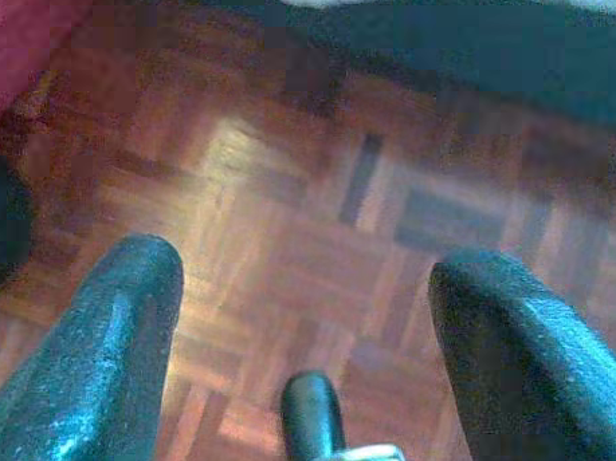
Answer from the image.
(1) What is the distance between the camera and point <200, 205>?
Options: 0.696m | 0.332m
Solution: 0.696m
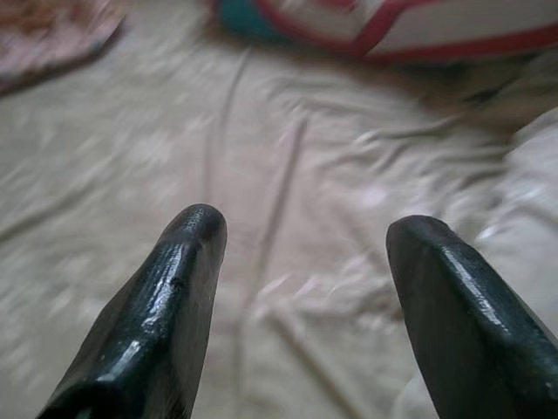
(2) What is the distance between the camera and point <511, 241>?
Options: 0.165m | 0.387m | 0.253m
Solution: 0.387m
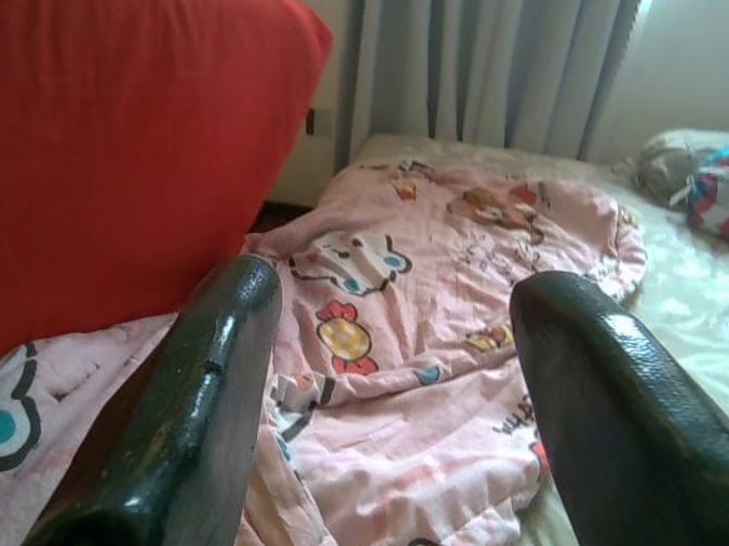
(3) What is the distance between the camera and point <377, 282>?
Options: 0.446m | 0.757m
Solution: 0.757m
